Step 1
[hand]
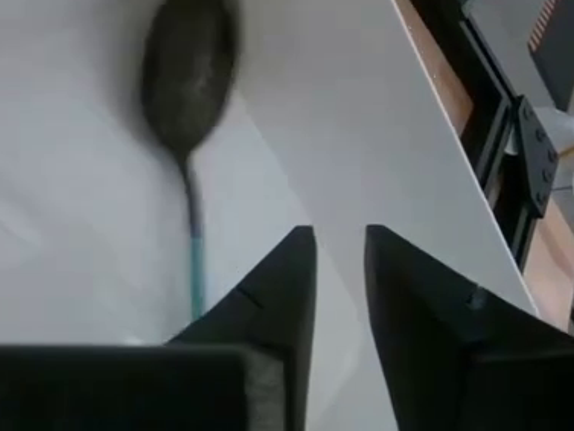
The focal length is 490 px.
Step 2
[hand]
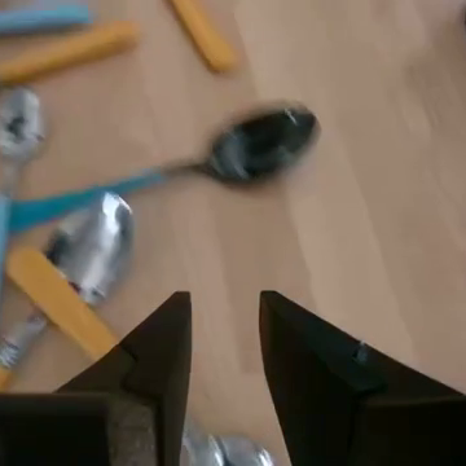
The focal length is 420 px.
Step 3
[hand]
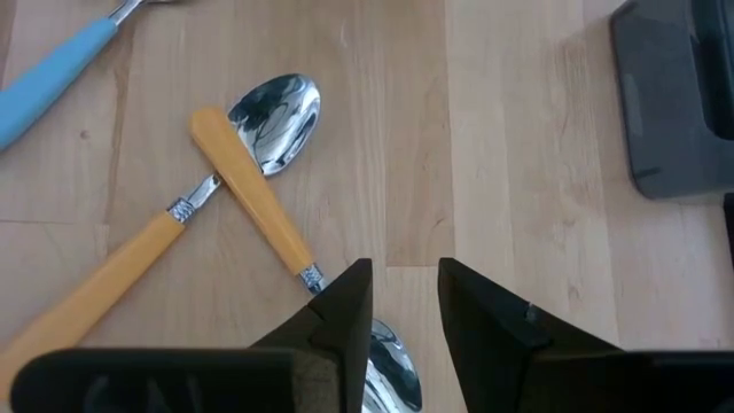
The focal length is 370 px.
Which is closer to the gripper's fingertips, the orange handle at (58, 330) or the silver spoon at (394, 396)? silver spoon
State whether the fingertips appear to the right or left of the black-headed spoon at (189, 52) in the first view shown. right
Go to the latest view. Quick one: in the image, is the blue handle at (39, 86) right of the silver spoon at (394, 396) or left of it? left
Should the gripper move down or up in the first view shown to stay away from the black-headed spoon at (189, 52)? down
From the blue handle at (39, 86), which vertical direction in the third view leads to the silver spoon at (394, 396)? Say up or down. down
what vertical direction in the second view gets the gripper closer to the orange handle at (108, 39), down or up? up
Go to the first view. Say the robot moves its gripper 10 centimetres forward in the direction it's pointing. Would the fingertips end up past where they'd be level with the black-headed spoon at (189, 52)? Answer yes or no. yes
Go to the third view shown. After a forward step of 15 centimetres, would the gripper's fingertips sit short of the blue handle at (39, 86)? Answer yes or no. no
